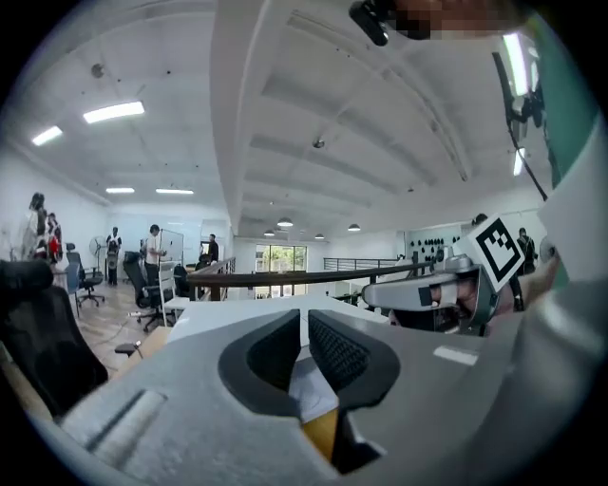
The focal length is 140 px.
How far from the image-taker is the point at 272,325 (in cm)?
7.9

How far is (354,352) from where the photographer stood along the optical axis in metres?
0.061

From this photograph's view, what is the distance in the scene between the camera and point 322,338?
85 mm

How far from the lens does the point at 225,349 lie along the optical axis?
5.3cm

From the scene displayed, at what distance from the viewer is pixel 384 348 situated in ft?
0.175

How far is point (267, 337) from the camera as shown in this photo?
0.224 ft

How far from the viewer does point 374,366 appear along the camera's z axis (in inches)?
1.74

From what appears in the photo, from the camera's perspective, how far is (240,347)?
5.6cm

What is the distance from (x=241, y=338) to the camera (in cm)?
6.4
